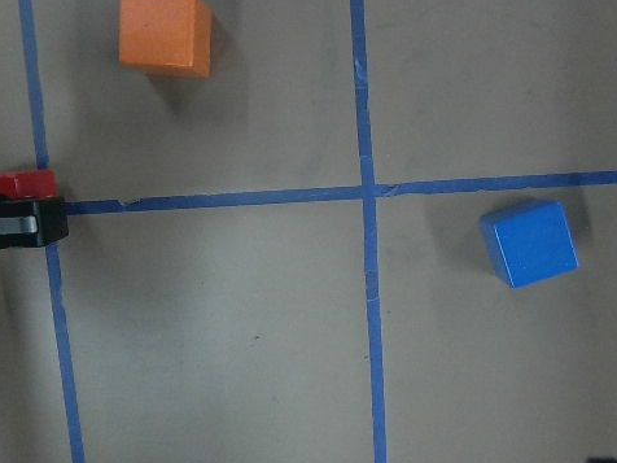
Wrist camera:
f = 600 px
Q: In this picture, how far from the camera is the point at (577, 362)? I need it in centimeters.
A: It's roughly 45.9 cm from the lens.
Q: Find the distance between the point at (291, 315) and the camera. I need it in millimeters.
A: Its depth is about 473 mm.
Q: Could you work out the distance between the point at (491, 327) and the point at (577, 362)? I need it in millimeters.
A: Just about 75 mm.
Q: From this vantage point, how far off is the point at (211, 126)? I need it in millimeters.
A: Close to 462 mm.
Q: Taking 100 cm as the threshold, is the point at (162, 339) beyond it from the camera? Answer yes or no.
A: no
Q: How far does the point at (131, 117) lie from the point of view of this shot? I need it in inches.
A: Close to 18.4 in.
